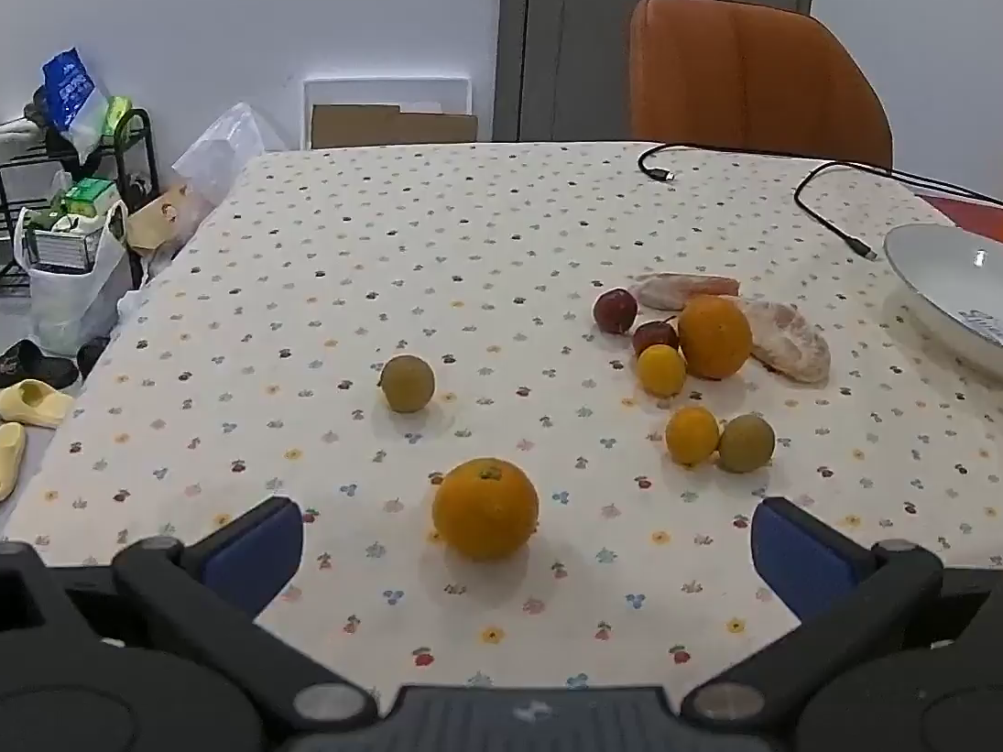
* **the orange located at (x=484, y=508) real width:** 1.6 in
* **farther of the small yellow fruit located at (x=692, y=434) and the dark red fruit located at (x=616, y=310):** the dark red fruit
